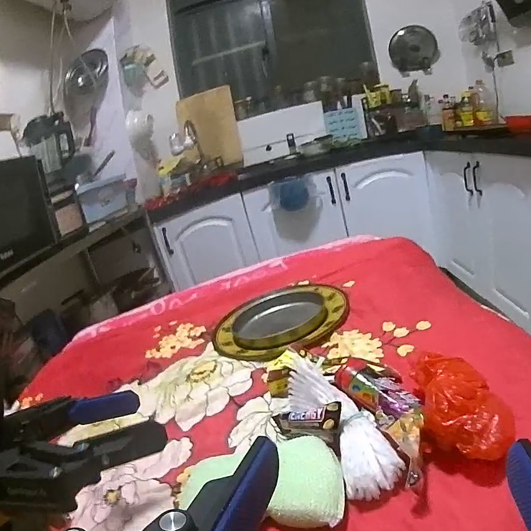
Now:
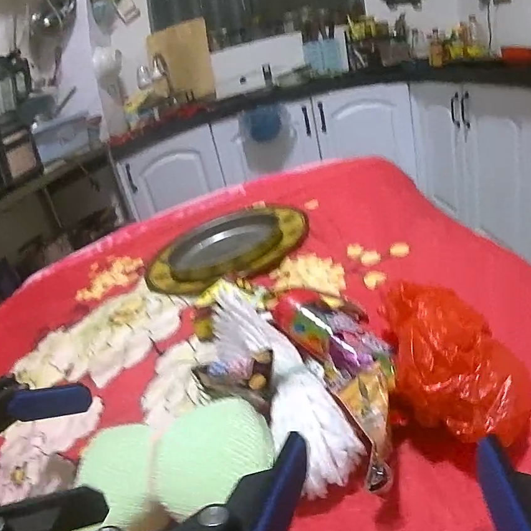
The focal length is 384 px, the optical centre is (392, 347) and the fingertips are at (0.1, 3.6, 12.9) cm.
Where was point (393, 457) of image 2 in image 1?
[424, 470]
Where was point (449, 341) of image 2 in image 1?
[457, 394]
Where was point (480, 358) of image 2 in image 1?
[478, 404]
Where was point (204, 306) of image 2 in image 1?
[275, 370]
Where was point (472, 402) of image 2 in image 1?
[472, 432]
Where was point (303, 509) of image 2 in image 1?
[361, 507]
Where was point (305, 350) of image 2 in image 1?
[359, 403]
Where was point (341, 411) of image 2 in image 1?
[388, 440]
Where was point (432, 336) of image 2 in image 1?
[447, 391]
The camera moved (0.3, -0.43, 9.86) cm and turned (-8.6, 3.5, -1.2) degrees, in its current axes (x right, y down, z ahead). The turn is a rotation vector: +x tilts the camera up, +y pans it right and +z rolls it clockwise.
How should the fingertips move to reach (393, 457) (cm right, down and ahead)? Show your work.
Match in image 1: (424, 470)
Lens distortion: too large to triangulate
Depth by eye ≈ 18.9 cm
Right of the camera ≈ 0.0 cm
Down from the camera ≈ 5.6 cm
Offset = (right, down, depth) - fingertips = (0.0, 5.6, 18.9) - (0.1, 3.6, 12.9) = (-0.1, 2.0, 6.0) cm
Between the fingers? no
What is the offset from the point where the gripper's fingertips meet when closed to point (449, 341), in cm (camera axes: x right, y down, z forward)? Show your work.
Match in image 1: (457, 394)
Lens distortion: small
Corrected for the turn = (457, 394) rotated by (8.6, -3.5, 1.2) degrees = (432, 337)
Disparity in x = 432 - 449 = -17 px
Pixels from centre = 432 - 392 = 40 px
Depth = (focal length · move right - pixels from centre · move ahead) / disparity = (384 · 0.3 - 40 · 9.86) / (-17) = (115.2 - 394.4) / (-17) = -279.2 / (-17) = 16.4 cm
Right of the camera = (x - centre x) · depth / focal length = (449 - 392) · 16.4 / 384 = 2.4 cm
Down from the camera = (y - centre y) · depth / focal length = (341 - 347) · 16.4 / 384 = -0.3 cm
Offset = (right, down, depth) - fingertips = (2.4, -0.3, 16.4) - (0.1, 3.6, 12.9) = (2.3, -3.9, 3.5) cm
Between the fingers? no
